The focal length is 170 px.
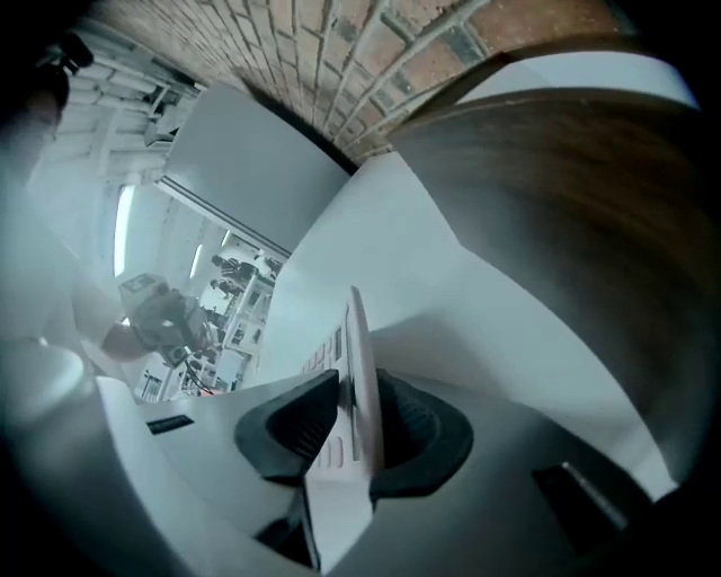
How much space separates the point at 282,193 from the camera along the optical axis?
2.234 ft

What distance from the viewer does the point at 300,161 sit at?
2.059 ft

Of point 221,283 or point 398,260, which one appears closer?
point 398,260

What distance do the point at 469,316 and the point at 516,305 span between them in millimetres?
30

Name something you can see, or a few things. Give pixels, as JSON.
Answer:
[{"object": "calculator", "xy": [355, 358]}]

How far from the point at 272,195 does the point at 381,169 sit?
1.827 ft

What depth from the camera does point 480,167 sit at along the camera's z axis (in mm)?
42

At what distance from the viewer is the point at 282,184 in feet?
2.163

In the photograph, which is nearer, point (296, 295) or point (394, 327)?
point (394, 327)

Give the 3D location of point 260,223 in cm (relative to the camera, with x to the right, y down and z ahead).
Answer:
(-46.6, -29.7, 72.6)

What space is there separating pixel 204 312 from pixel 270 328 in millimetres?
3222

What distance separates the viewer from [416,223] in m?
0.182

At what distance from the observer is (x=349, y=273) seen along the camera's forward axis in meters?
0.243

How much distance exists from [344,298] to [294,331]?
0.139m

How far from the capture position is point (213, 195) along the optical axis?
585mm

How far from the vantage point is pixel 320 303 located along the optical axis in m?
0.270

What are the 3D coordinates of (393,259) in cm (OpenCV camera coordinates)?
(3.9, -2.9, 18.4)

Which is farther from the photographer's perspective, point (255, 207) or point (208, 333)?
point (208, 333)
